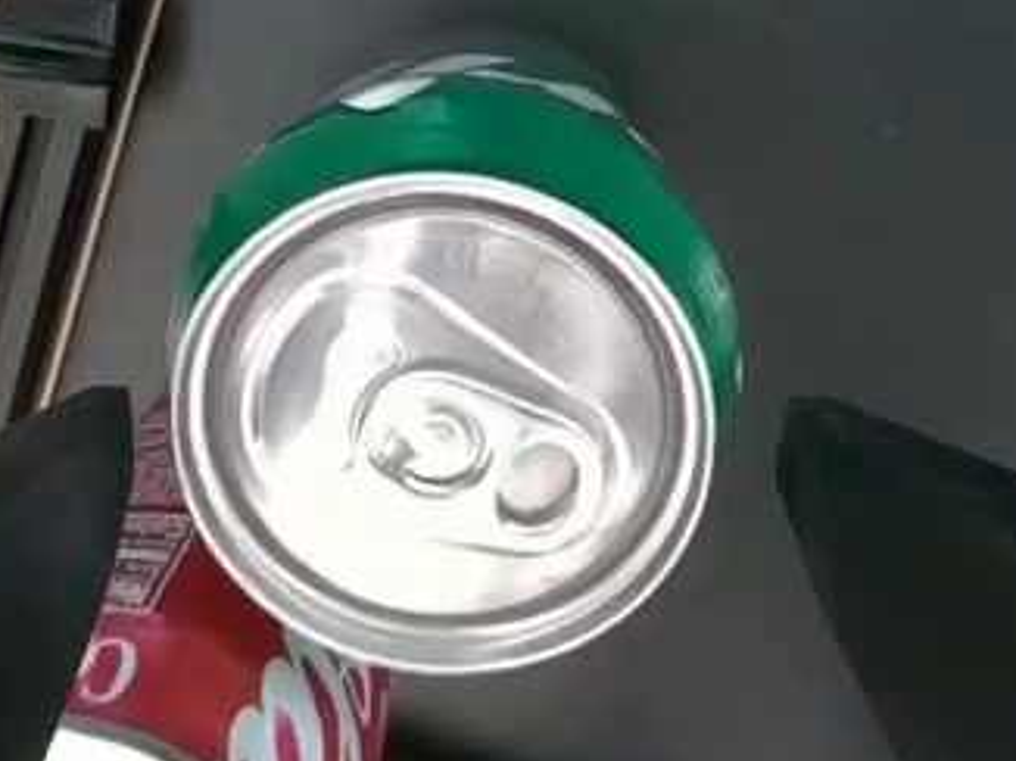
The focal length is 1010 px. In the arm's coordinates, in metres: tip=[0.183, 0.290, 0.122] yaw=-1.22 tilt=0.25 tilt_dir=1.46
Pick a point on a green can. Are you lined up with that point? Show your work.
Green can: at (456, 369)
Going straight down, the gripper lands at: (467, 442)
Offset right in the image ≈ 0.000 m
Offset up in the image ≈ 0.012 m
Image right, in the arm's axes = (cos(yaw), sin(yaw)) = (cos(-1.22), sin(-1.22)) = (0.344, -0.939)
Image up, in the arm's axes = (-sin(yaw), cos(yaw)) = (0.939, 0.344)
Move = offset right · image right + offset up · image up = 0.000 · (0.344, -0.939) + 0.012 · (0.939, 0.344) = (0.011, 0.004) m
Target = tip + move = (0.183, 0.290) + (0.011, 0.004) = (0.194, 0.294) m
Distance to move = √(0.011² + 0.004²) = 0.012 m
Lined up (within 0.02 m)? 0.012 < 0.02, so yes
